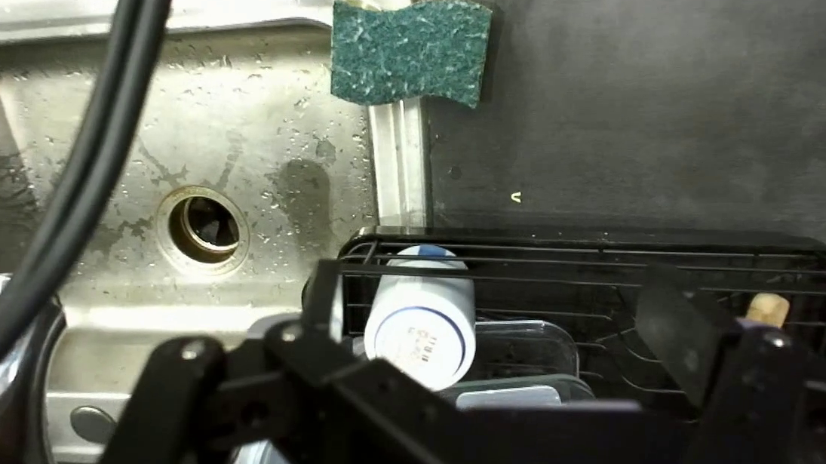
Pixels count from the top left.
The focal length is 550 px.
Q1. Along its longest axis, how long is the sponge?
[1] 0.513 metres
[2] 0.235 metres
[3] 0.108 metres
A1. [3]

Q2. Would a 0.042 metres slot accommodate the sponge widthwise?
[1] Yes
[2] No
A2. [2]

